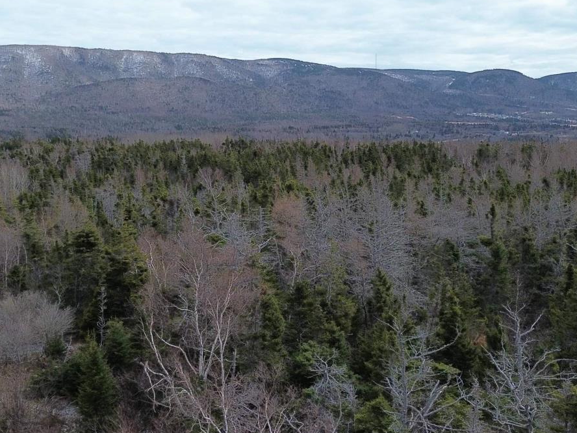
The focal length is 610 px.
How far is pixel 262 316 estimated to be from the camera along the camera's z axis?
88.0 feet

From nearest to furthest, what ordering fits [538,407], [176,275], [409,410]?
[538,407] < [409,410] < [176,275]

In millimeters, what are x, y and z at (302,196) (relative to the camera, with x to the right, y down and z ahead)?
(1072, -1557, 48164)

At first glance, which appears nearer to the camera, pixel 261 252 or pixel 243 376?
pixel 243 376

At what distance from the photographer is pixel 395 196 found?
5326 cm

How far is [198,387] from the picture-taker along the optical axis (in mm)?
19391

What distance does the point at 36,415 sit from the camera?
26.2 meters

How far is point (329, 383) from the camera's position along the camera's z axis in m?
22.3

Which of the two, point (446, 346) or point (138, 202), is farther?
point (138, 202)

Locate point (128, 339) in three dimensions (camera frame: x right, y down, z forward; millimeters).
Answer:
(-7218, 5517, 27218)

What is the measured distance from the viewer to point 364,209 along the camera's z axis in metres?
51.0

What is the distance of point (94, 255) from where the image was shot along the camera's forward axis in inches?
1331

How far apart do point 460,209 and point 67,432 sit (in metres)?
35.7

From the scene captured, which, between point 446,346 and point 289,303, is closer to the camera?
point 446,346

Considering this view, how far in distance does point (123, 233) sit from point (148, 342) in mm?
8802

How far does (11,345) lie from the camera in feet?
96.5

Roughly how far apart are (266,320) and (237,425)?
9.37m

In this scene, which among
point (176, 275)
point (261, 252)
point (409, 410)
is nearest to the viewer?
point (409, 410)

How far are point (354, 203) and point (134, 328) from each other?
1100 inches

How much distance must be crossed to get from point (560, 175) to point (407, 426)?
49.1m

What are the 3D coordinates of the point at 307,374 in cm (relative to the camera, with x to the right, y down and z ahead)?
(76, 661, 2562)

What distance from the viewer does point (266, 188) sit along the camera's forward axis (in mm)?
52017

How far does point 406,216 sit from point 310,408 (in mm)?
27961
